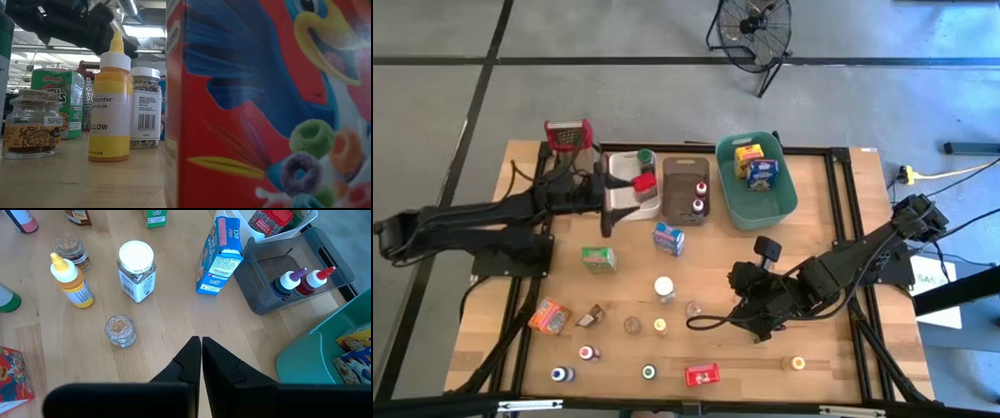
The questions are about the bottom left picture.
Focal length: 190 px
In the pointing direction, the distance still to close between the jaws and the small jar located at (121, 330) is 14 cm.
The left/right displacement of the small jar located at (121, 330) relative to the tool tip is 10 cm left.
